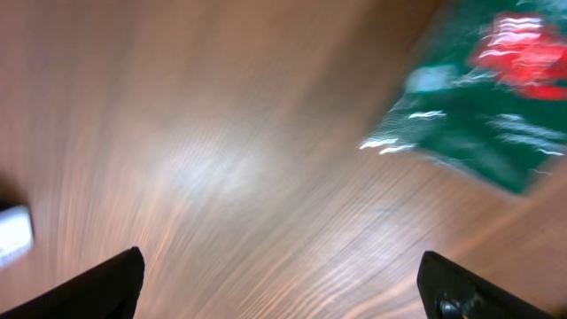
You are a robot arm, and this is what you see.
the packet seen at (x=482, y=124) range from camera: 19.9 centimeters
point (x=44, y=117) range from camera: 30.7 centimeters
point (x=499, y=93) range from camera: 18.8 centimeters
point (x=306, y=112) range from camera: 22.9 centimeters
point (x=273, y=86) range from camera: 22.6 centimeters
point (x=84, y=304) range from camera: 6.8 centimeters
